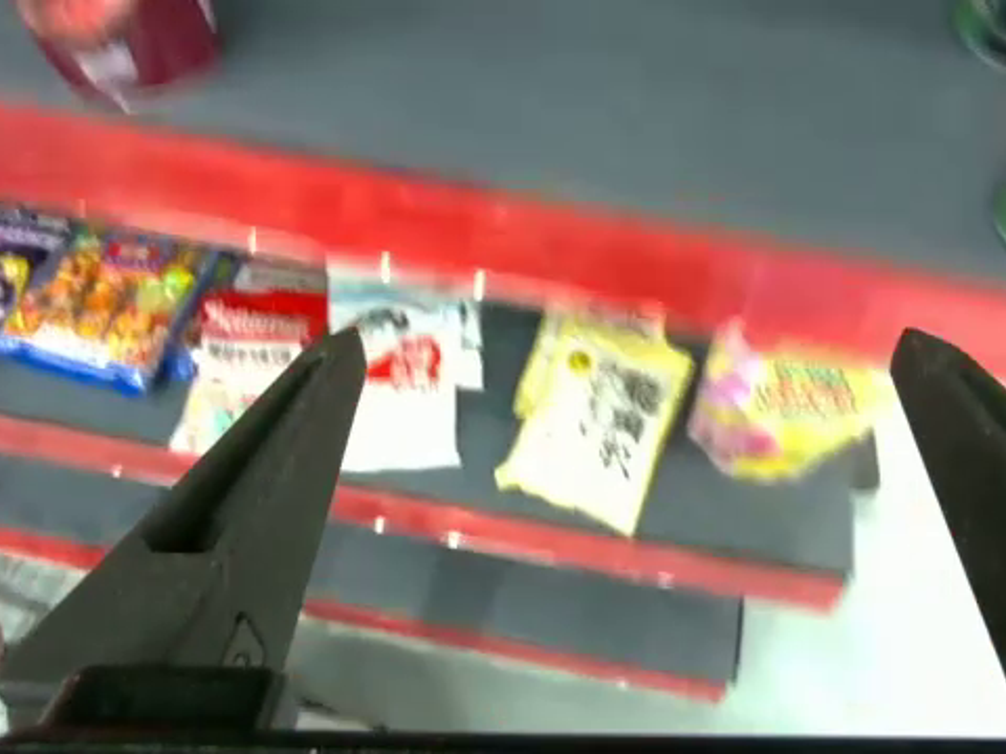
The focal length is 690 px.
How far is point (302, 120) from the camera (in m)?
0.273
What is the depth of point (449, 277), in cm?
27.8
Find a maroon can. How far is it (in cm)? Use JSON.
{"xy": [124, 45], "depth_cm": 23.8}
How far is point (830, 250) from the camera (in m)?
0.260
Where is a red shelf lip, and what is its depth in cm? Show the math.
Pixel: (302, 208)
Endpoints: (564, 297), (580, 208)
Size in pixels = sqrt((580 - 564)^2 + (297 - 208)^2) = 90 px
Actual size ≈ 3.6 cm
Depth = focal length * actual size / size in pixels = 690 * 3.6 / 90 = 27.6 cm
